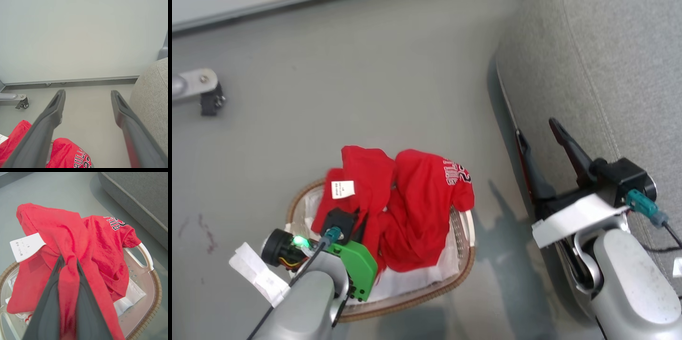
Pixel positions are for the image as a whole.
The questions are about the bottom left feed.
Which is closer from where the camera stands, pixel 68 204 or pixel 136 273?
pixel 136 273

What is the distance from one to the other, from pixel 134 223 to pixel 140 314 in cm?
34.7

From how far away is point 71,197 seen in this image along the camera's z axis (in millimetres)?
469

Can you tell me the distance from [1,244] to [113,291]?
0.380 meters

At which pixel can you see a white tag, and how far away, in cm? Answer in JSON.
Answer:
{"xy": [27, 246], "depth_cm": 10.9}

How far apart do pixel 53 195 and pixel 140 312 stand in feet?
1.586

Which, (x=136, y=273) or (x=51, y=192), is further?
(x=51, y=192)

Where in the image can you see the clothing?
(64, 232)

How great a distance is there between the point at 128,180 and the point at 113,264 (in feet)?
0.902

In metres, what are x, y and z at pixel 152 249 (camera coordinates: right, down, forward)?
(0.248, -0.024, 0.456)

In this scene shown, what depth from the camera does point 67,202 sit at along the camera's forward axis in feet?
1.499

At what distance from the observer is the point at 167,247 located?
40.2 cm

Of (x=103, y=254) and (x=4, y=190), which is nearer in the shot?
(x=103, y=254)

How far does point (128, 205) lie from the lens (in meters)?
0.399

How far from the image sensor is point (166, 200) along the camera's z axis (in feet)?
0.977

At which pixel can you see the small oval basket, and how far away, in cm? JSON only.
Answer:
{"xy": [157, 288], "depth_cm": 24.8}

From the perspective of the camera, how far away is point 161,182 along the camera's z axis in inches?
11.12

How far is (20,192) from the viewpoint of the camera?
43.3 cm

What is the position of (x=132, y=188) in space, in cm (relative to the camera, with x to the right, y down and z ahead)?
(14.0, -19.4, 34.3)

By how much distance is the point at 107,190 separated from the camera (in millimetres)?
437
